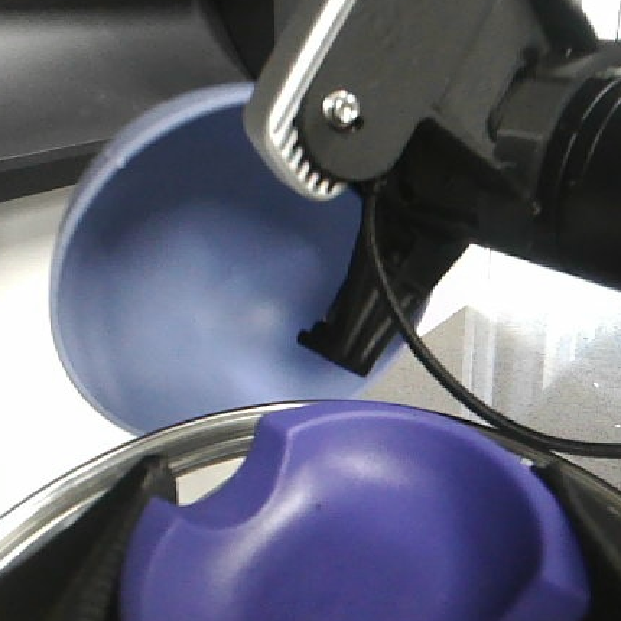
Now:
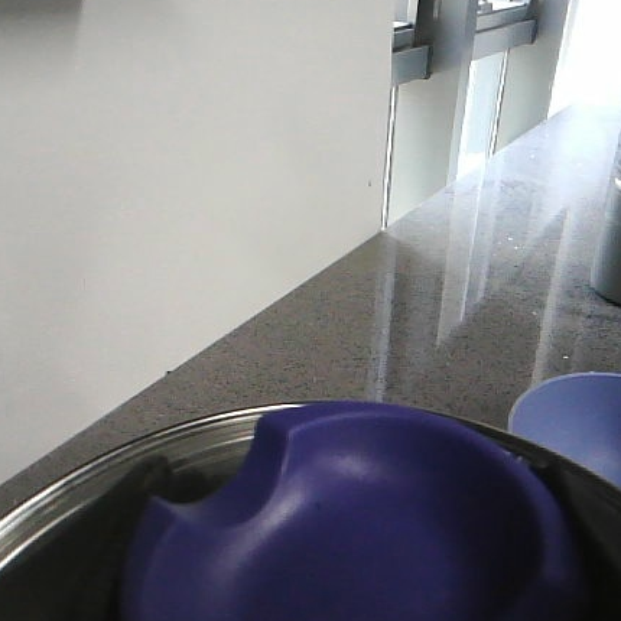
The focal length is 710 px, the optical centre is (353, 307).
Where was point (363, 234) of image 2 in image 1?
[452, 310]
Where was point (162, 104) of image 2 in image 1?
hidden
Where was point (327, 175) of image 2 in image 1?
hidden
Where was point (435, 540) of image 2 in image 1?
moved
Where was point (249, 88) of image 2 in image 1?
hidden
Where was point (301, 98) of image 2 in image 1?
hidden
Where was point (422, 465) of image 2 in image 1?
moved
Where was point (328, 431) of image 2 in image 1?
moved
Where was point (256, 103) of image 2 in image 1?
hidden
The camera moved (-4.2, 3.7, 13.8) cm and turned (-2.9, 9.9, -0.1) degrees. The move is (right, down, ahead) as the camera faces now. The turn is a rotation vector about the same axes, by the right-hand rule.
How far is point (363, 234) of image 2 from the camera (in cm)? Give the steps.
Match in image 1: (452, 310)
Lens distortion: small
Without the rotation = (452, 310) rotated by (2.9, -9.9, 0.1) degrees = (329, 274)
Disparity in y = 274 − 234 = 40 px
Pixels from centre = 274 − 307 = -33 px
Depth = (focal length × move down − pixels from centre × move ahead) ÷ disparity = (710 × 3.7 − (-33) × 13.8) ÷ 40 = (2627 − (-455.4)) ÷ 40 = 3082.4 ÷ 40 = 77.1 cm
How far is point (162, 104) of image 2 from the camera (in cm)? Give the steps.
Match in image 1: hidden, so can't triangulate
Estimated depth ≈ 44.6 cm
